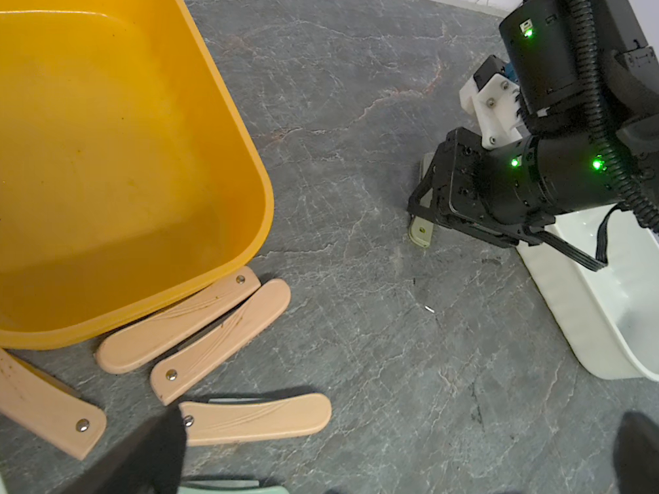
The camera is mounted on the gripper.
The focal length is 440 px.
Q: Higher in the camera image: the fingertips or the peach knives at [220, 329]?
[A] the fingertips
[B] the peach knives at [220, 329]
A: B
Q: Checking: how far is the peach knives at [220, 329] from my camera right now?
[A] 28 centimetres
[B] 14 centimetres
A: A
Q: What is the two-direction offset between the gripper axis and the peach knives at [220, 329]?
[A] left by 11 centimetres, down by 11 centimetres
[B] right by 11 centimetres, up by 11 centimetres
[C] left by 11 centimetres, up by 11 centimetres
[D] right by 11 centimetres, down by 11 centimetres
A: A
